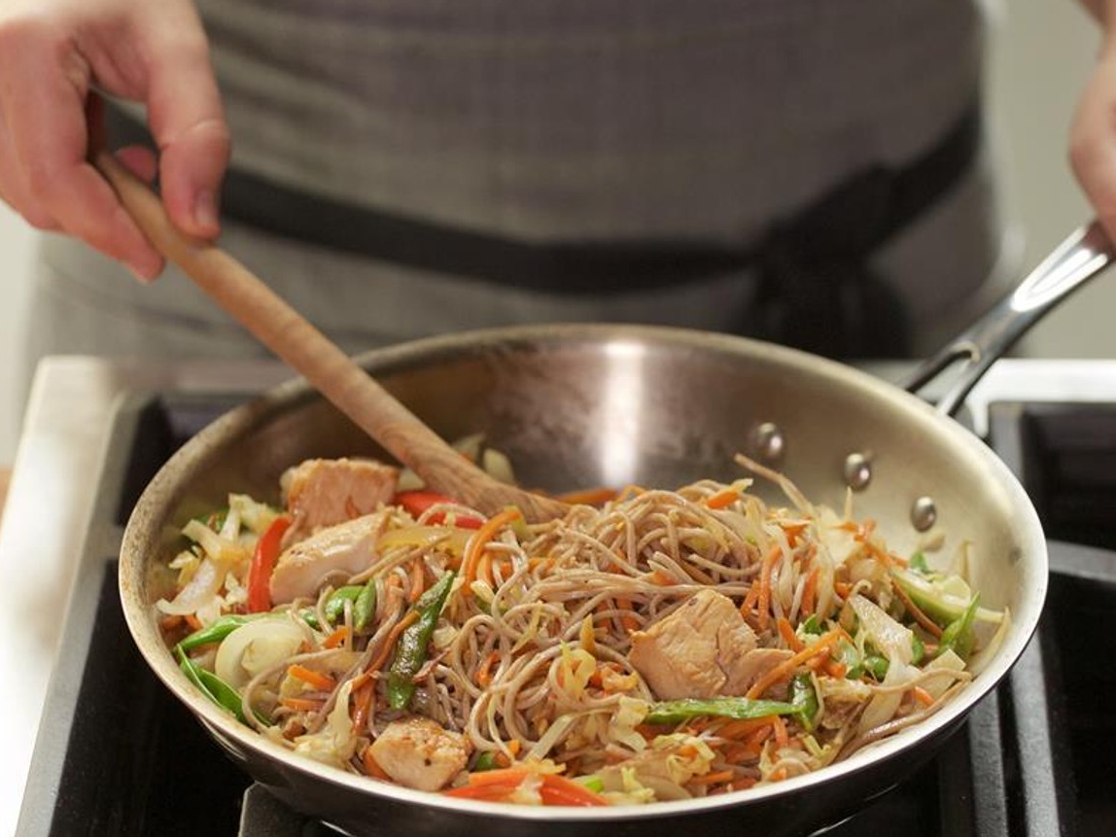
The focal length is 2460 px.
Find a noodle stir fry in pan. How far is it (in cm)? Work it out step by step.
Position in the image: (569, 635)
Endpoints: (165, 621), (993, 648)
Size in the image = √((993 − 165)² + (648 − 621)²) = 828 px
True size ≈ 23.8 cm
Depth = focal length × true size ÷ size in the image = 2460 × 23.8 ÷ 828 = 70.7 cm
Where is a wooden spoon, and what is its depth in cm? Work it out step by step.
Position in the image: (321, 358)
Endpoints: (95, 160), (551, 518)
Size in the image = √((551 − 95)² + (518 − 160)²) = 580 px
True size ≈ 18.2 cm
Depth = focal length × true size ÷ size in the image = 2460 × 18.2 ÷ 580 = 77.2 cm
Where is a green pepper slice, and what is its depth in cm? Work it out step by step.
Position in the image: (737, 706)
Endpoints: (645, 715), (819, 700)
Size in the image = √((819 − 645)² + (715 − 700)²) = 175 px
True size ≈ 4.8 cm
Depth = focal length × true size ÷ size in the image = 2460 × 4.8 ÷ 175 = 67.5 cm
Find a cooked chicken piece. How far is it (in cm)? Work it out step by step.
Position in the image: (692, 648)
Endpoints: (644, 676), (743, 618)
Size in the image = √((743 − 644)² + (676 − 618)²) = 115 px
True size ≈ 3.2 cm
Depth = focal length × true size ÷ size in the image = 2460 × 3.2 ÷ 115 = 68.5 cm
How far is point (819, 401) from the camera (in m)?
0.794
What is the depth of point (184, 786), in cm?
73.3
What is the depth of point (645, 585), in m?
0.718
